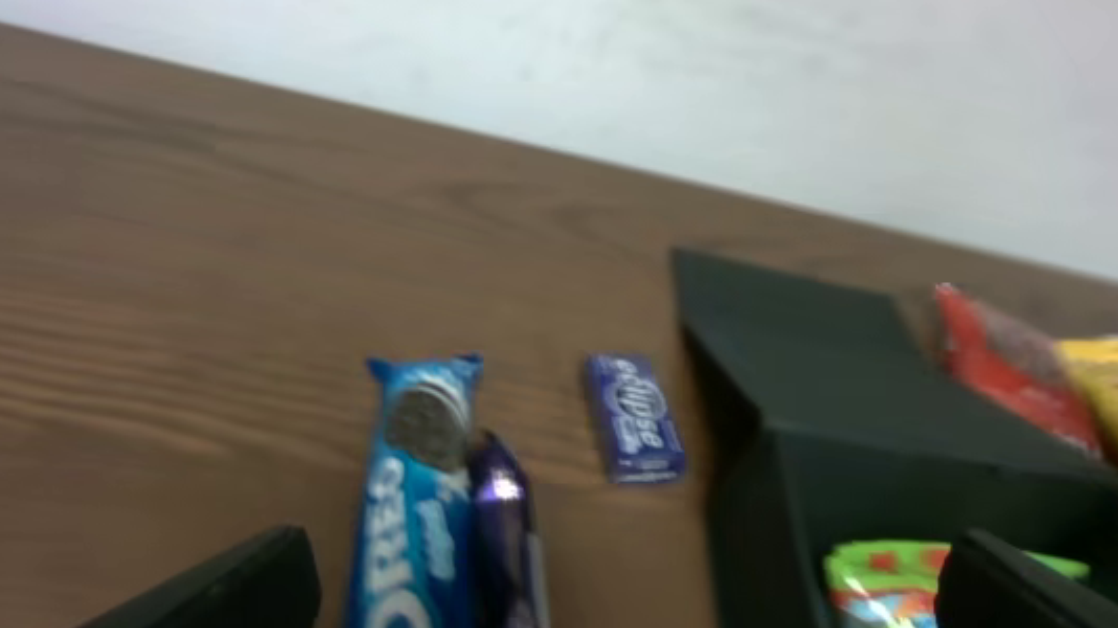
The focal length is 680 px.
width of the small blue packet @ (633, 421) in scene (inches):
1.5
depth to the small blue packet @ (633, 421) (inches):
14.1
